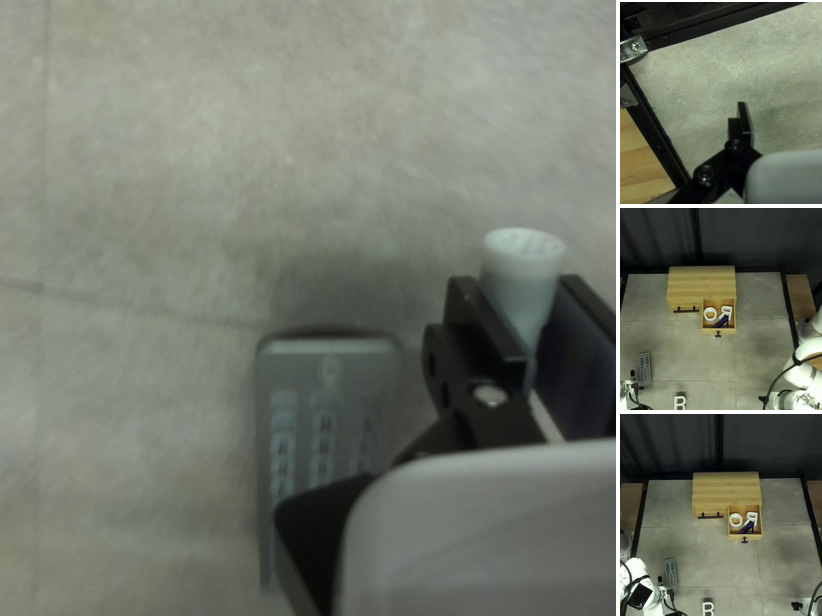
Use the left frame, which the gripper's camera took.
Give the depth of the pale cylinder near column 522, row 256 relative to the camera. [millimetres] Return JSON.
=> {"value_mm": 143}
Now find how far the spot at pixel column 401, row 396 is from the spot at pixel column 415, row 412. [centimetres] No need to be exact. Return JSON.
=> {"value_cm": 1}
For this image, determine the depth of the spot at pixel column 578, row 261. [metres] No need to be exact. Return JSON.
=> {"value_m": 0.20}
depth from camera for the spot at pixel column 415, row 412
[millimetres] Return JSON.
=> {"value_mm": 239}
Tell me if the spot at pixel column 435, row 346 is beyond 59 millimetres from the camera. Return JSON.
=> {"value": true}
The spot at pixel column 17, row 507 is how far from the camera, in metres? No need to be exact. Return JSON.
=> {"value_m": 0.26}
